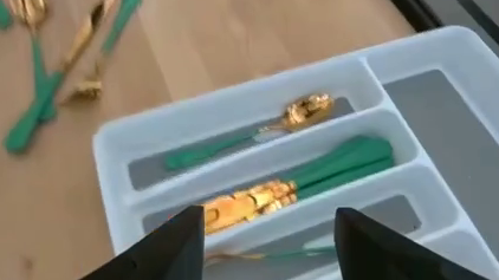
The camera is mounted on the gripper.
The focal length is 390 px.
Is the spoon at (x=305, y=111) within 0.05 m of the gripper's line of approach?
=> nope
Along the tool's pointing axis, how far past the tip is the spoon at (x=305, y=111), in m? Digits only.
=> 0.265
